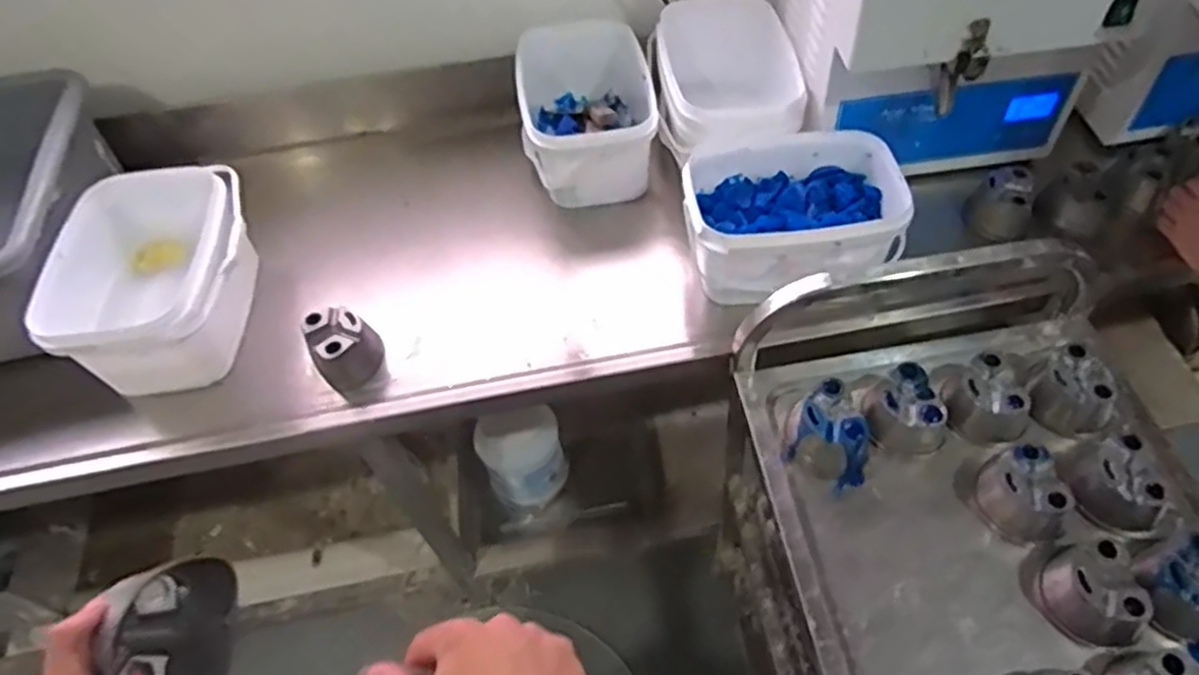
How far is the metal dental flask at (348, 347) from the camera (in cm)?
99.3
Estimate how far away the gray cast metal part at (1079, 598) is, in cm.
79.5
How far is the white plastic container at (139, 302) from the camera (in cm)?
99.7
